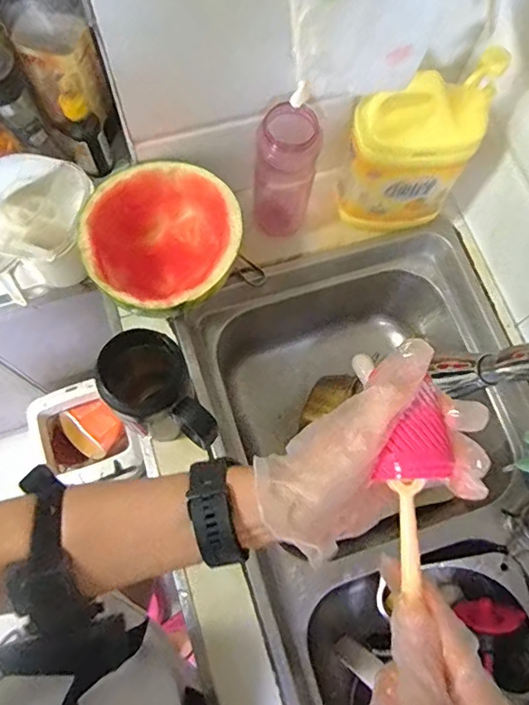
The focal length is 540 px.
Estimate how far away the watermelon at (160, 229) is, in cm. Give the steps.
Edge pixels: (77, 236), (243, 236)
Real span ≈ 21.1 cm
Apparent span = 243 − 77 = 166 px
Depth = focal length × real span / apparent span = 540 × 21.1 / 166 = 68.6 cm
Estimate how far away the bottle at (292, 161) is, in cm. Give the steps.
Edge pixels: (288, 101), (279, 236)
Real span ≈ 17.3 cm
Apparent span = √((288 − 279)² + (236 − 101)²) = 135 px
Depth = focal length × real span / apparent span = 540 × 17.3 / 135 = 69.2 cm
